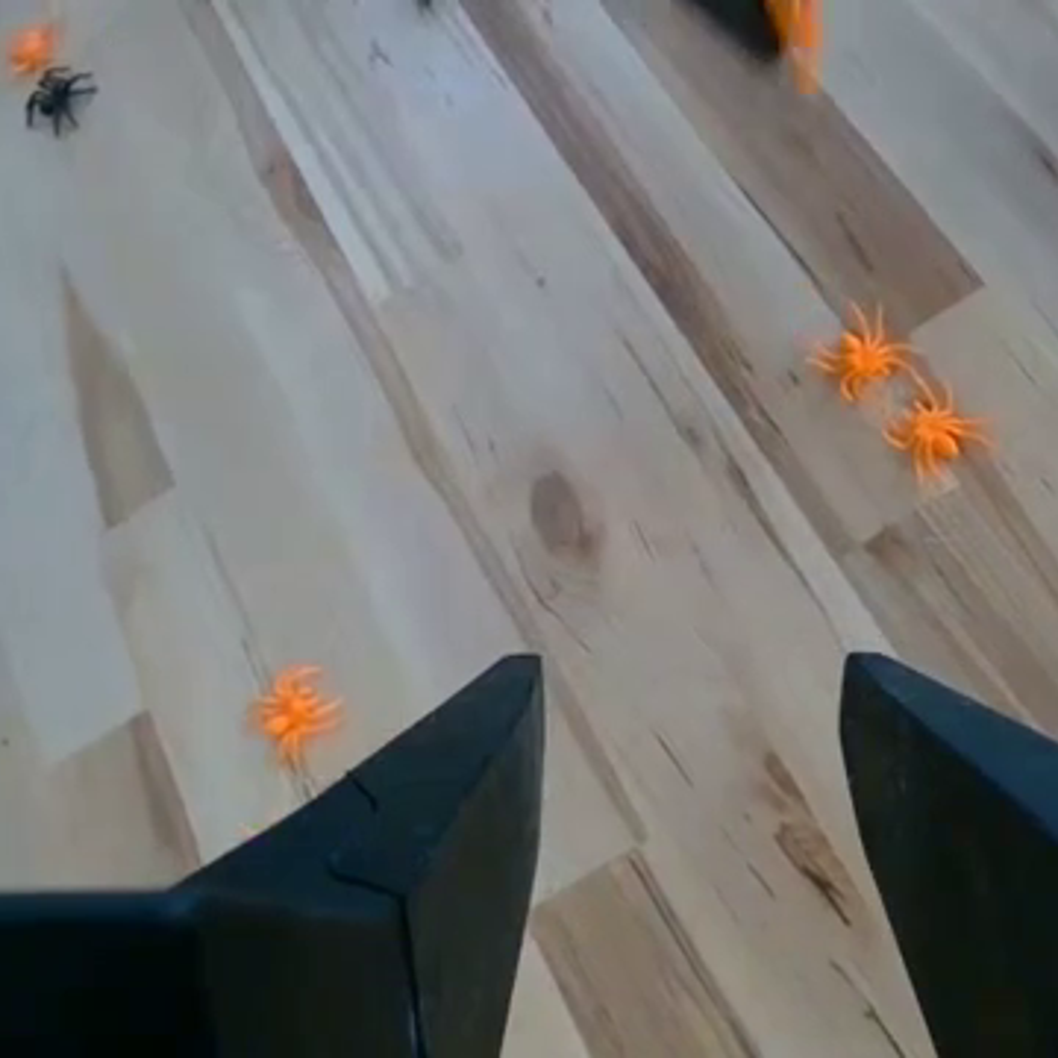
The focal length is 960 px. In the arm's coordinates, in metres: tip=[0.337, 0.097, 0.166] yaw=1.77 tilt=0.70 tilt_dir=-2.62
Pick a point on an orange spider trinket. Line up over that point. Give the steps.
Orange spider trinket: pixel (930, 430)
Where the gripper would land: (815, 768)
Gap right in the picture ≈ 0.041 m
Gap up in the picture ≈ 0.100 m
Picture right, in the arm's axes = (cos(yaw), sin(yaw)) = (cos(1.77), sin(1.77)) = (-0.198, 0.980)
Picture up, in the arm's axes = (-sin(yaw), cos(yaw)) = (-0.980, -0.198)
Move = gap right × picture right + gap up × picture up = 0.041 × (-0.198, 0.980) + 0.100 × (-0.980, -0.198) = (-0.106, 0.020) m
New position = tip + move = (0.337, 0.097) + (-0.106, 0.020) = (0.231, 0.117) m
Length of the move = √((-0.106)² + 0.020²) = 0.108 m
Lined up to begin with (within 0.02 m)? 0.108 ≥ 0.02, so no
